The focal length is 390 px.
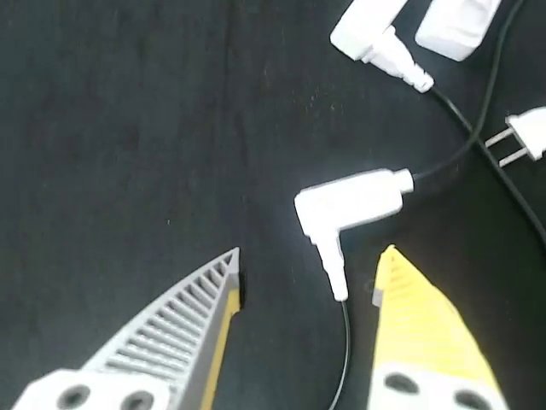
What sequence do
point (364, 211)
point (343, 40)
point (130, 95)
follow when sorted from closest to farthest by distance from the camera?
point (364, 211) < point (343, 40) < point (130, 95)

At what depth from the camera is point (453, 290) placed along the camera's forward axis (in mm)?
204

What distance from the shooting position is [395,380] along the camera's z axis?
0.247 ft

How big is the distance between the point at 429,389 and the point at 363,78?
17.4 cm

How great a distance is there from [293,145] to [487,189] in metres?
0.105

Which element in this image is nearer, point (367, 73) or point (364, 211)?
point (364, 211)

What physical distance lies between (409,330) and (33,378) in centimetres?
22.3

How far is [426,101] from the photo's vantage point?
0.684 feet

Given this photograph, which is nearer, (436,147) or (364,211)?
(364,211)

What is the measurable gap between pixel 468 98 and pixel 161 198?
0.574 ft

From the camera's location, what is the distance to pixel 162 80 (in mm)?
221

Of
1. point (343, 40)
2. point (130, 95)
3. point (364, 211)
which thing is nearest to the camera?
point (364, 211)

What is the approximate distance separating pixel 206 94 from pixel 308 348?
0.151 metres

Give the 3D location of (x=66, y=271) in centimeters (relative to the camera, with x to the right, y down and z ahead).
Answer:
(-11.2, 4.1, 22.2)

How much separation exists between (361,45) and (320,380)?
175 millimetres

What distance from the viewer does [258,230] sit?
0.213 metres

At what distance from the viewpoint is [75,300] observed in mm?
221

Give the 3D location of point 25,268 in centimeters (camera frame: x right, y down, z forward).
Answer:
(-13.8, 4.0, 22.4)

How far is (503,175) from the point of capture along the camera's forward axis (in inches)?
7.97

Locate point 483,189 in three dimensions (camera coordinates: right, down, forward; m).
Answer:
(0.115, -0.006, 0.205)

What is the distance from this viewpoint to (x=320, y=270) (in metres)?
0.210

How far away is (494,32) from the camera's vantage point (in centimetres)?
20.7
